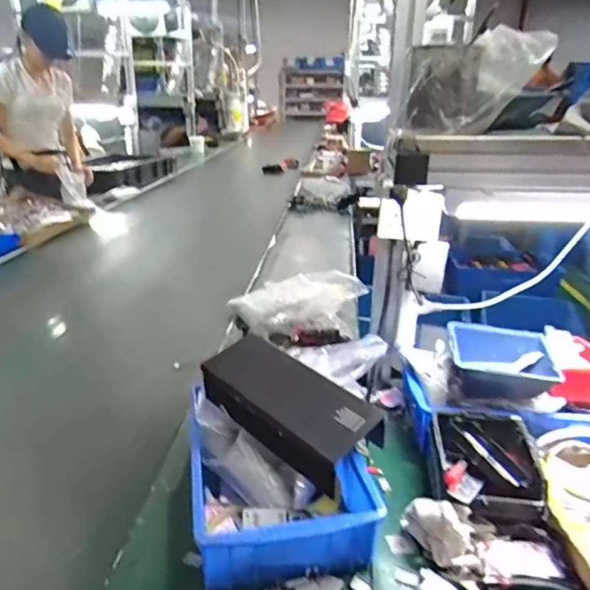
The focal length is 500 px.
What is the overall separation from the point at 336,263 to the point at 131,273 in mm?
1071

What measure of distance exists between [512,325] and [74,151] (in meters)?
2.222

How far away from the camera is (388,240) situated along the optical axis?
772mm

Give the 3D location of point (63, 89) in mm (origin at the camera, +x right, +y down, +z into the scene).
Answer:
(-1033, -919, 2170)

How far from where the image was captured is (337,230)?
200.8 centimetres

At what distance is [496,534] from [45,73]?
2313 millimetres

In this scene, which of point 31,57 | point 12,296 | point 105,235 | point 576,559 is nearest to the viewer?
point 576,559

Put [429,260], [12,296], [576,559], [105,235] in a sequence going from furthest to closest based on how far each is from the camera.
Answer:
[105,235], [12,296], [429,260], [576,559]

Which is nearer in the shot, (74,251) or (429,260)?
(429,260)

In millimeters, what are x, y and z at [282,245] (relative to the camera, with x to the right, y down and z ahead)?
(-45, -180, 1820)

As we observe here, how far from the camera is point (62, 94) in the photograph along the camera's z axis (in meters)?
2.168

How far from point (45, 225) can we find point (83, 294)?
1.189 feet

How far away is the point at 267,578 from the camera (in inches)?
20.96

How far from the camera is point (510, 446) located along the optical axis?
65.7 centimetres

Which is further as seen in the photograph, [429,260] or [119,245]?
[119,245]

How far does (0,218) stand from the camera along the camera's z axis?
5.771ft

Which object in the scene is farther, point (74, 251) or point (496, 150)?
point (74, 251)

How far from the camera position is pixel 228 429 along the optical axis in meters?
0.666

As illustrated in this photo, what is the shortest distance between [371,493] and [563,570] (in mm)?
216

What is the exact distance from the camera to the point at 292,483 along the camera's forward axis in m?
0.606

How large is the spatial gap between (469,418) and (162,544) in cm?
42.0

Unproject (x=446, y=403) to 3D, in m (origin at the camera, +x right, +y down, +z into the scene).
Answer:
(0.214, 0.152, 0.715)

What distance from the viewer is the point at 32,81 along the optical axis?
6.684 ft
